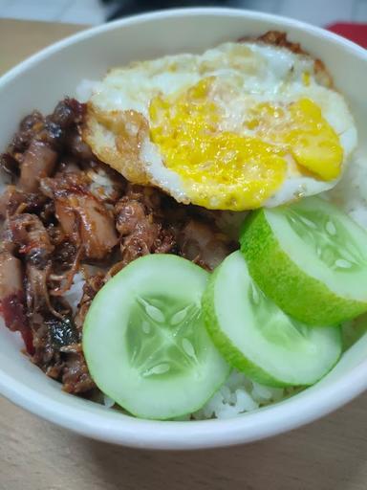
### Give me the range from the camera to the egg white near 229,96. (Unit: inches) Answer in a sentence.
It's 11.2 inches away.

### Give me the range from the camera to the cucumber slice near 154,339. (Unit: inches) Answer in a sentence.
It's 9.3 inches away.

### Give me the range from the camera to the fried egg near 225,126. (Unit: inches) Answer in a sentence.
It's 10.9 inches away.

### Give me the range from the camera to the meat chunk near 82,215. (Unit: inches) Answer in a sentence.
It's 10.4 inches away.

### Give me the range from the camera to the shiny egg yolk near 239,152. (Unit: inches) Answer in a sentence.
It's 10.5 inches away.

